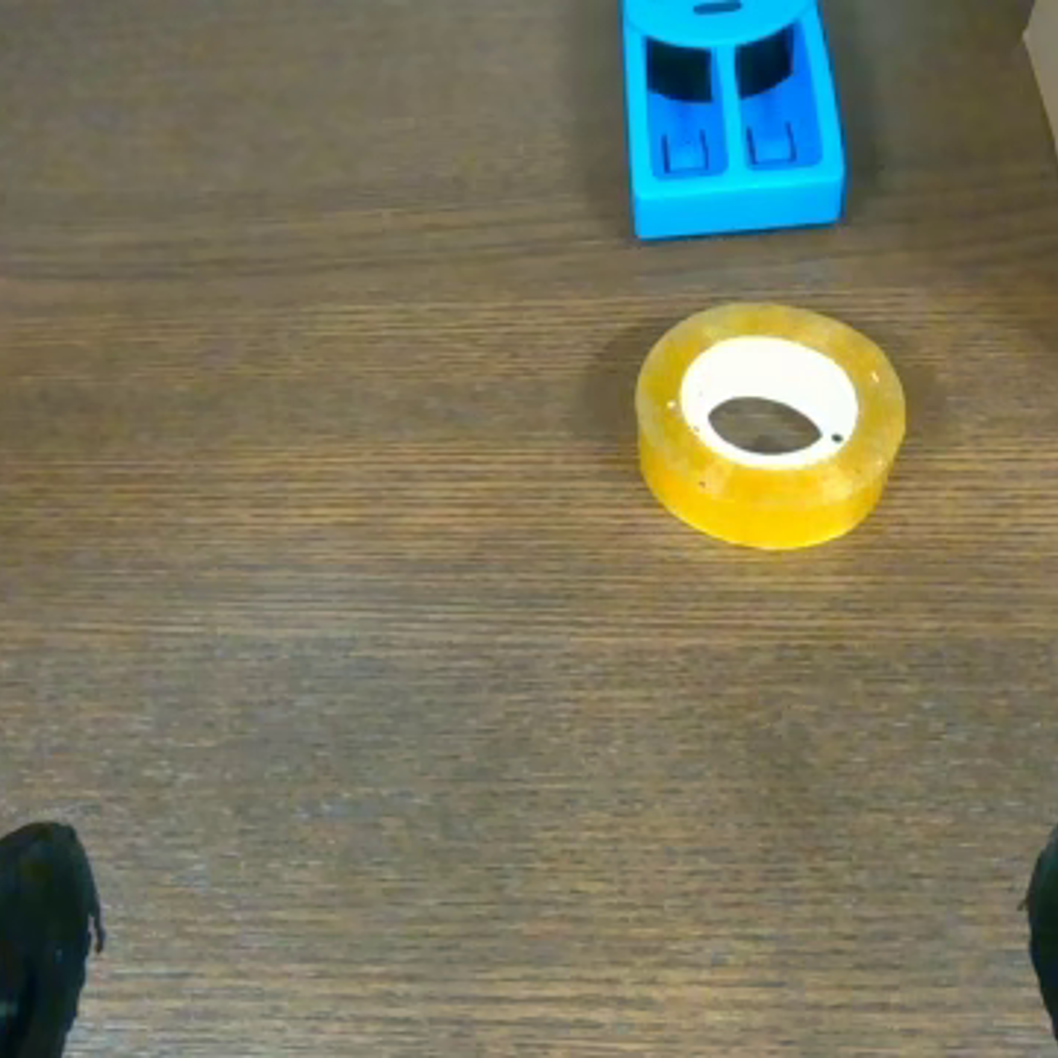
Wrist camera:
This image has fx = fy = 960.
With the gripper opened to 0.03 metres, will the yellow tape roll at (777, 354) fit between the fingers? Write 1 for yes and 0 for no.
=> 0
